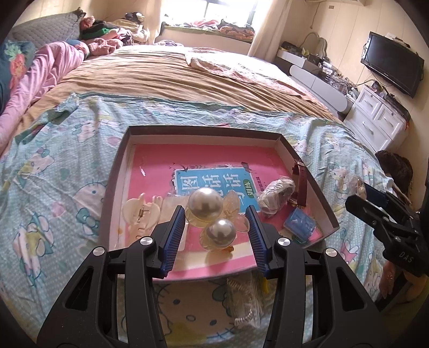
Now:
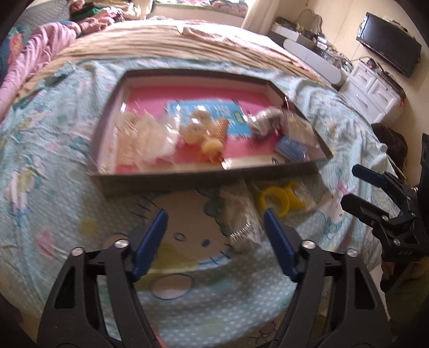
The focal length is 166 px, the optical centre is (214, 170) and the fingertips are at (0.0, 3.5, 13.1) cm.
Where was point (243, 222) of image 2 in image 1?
[246, 310]
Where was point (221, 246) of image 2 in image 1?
[226, 325]
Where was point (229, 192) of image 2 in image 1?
[235, 282]
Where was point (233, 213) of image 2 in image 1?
[238, 301]
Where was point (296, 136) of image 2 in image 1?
[306, 208]
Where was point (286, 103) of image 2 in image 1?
[298, 168]
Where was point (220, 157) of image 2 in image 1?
[229, 245]
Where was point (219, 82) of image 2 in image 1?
[228, 139]
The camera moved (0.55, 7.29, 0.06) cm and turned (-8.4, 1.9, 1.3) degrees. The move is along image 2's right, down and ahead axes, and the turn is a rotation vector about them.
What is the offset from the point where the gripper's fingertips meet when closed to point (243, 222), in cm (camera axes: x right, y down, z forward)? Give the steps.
In image 1: (246, 310)
Lens distortion: too large to triangulate
Depth ≈ 13.4 cm
Right of the camera ≈ 2.5 cm
Down from the camera ≈ 4.4 cm
Offset = (right, down, depth) - fingertips = (2.5, 4.4, 13.4) - (0.0, 3.5, 13.1) = (2.5, 0.9, 0.3) cm
Between the fingers? maybe
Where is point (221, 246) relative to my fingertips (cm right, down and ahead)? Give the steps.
In image 1: (226, 325)
Lens distortion: too large to triangulate
Depth ≈ 13.6 cm
Right of the camera ≈ 0.6 cm
Down from the camera ≈ 6.8 cm
Offset = (right, down, depth) - fingertips = (0.6, 6.8, 13.6) - (0.0, 3.5, 13.1) = (0.6, 3.3, 0.5) cm
Between the fingers? no
